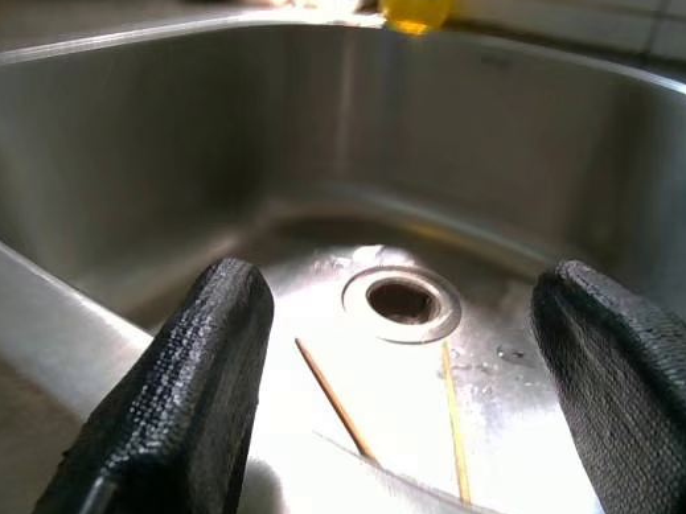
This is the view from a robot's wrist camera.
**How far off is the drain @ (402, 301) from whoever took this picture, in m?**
0.478

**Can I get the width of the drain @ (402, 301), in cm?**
10.3

